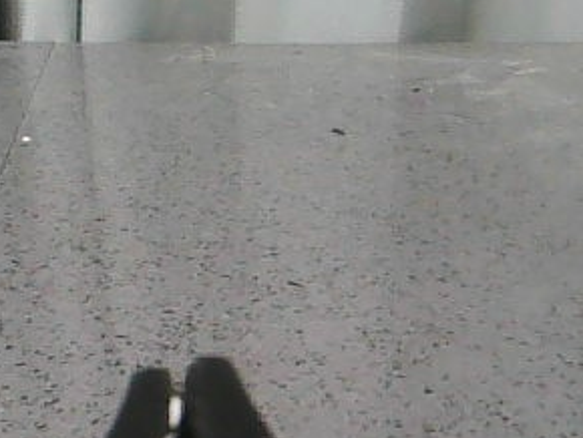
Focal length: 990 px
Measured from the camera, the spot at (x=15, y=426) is 28 centimeters away.
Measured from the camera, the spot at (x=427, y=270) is 38 centimeters away.
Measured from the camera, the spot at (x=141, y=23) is 68 centimeters away.
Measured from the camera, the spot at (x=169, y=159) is 47 centimeters away.
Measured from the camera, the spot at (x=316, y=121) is 54 centimeters away.
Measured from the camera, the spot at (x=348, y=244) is 40 centimeters away.
